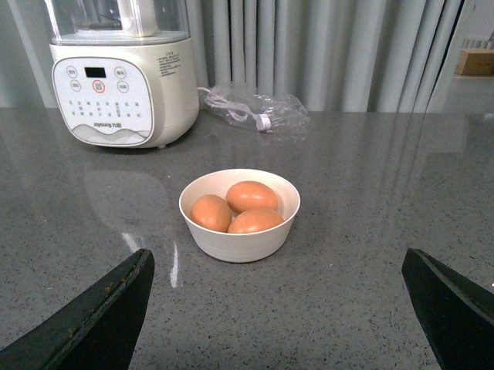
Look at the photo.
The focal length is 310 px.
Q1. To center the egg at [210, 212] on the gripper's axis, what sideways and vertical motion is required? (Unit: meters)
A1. 0.044 meters left, 0.098 meters down

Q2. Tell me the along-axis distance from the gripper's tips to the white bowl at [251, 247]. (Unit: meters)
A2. 0.134 meters

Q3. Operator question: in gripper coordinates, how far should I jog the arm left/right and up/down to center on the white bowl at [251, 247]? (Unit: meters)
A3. 0.005 meters left, 0.111 meters down

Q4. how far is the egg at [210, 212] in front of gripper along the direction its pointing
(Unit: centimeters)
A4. 16.9 centimeters

